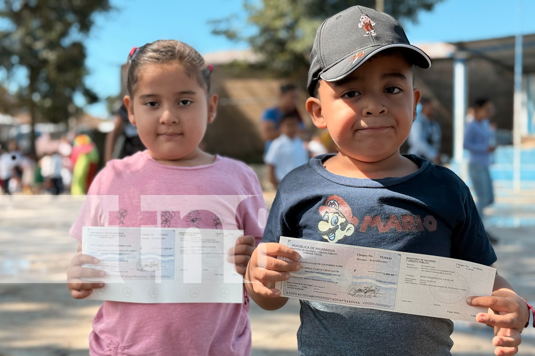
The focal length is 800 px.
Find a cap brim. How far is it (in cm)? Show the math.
Pixel: (370, 53)
Opposite edges: (319, 75), (422, 51)
Apparent span = √((422 − 319)² + (75 − 51)²) = 106 px
Physical span ≈ 14.7 cm
Depth = focal length × physical span ÷ apparent span = 800 × 14.7 ÷ 106 = 110.9 cm
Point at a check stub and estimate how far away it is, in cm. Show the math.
Pixel: (386, 279)
Opposite edges: (280, 257), (490, 292)
Apparent span = √((490 − 280)² + (292 − 257)²) = 213 px
Physical span ≈ 29.0 cm
Depth = focal length × physical span ÷ apparent span = 800 × 29.0 ÷ 213 = 108.9 cm
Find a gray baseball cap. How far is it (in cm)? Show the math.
Pixel: (356, 43)
Opposite edges: (310, 56), (404, 31)
Apparent span = √((404 − 310)² + (56 − 31)²) = 97 px
Physical span ≈ 14.0 cm
Depth = focal length × physical span ÷ apparent span = 800 × 14.0 ÷ 97 = 115.5 cm
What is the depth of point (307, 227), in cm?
114.4
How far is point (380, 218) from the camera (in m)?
1.118
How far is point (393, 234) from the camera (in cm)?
111.1
